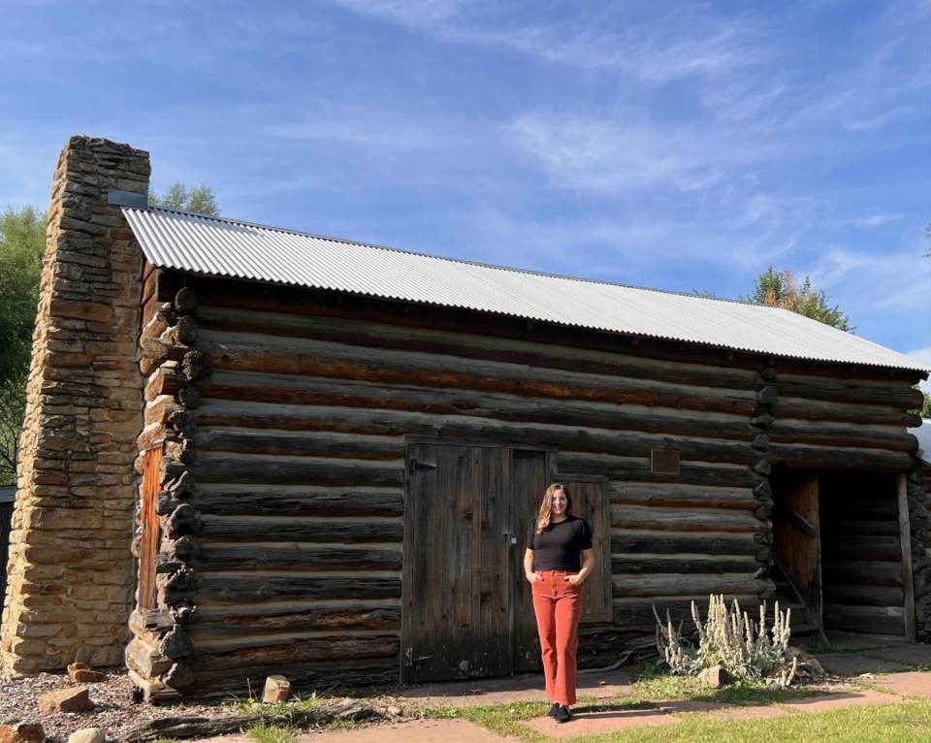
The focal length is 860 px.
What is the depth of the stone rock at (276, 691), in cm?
741.0
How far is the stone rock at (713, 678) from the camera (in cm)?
860.2
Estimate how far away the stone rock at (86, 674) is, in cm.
870.3
